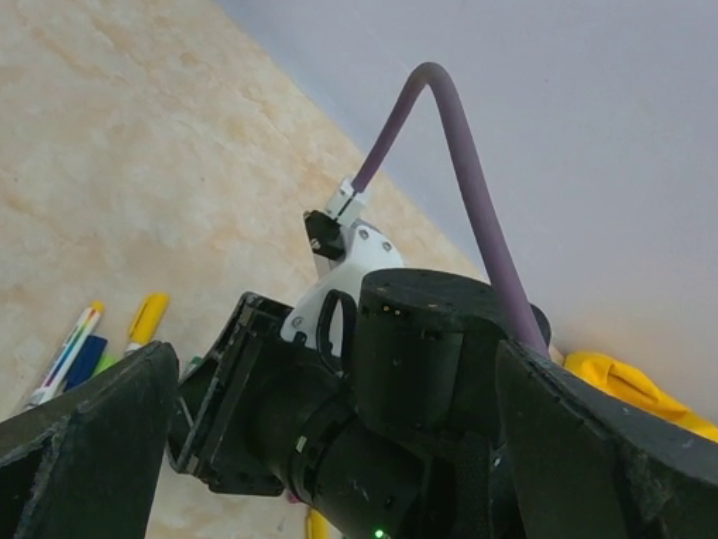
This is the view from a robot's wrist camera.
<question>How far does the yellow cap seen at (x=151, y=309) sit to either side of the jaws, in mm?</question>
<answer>Roughly 121 mm to the left for the yellow cap seen at (x=151, y=309).</answer>
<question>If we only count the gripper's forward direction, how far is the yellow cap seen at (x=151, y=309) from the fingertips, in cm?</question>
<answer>Looks like 16.2 cm.</answer>
